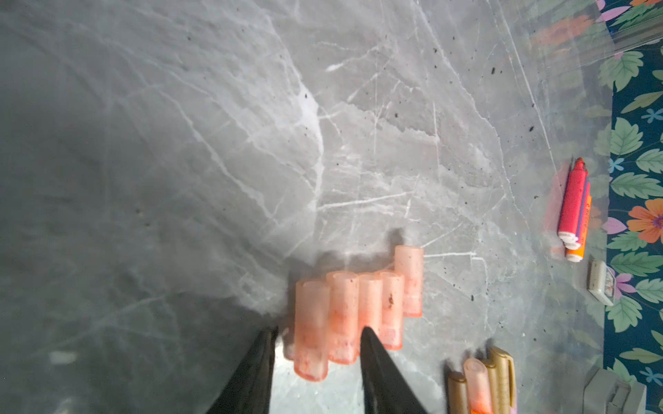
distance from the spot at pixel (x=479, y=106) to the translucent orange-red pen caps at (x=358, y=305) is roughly 18 cm
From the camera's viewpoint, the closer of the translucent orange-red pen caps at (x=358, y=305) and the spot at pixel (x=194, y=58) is the spot at pixel (x=194, y=58).
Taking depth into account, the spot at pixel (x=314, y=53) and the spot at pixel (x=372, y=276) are 10 cm apart.
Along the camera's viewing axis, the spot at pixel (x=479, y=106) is 19 cm out.
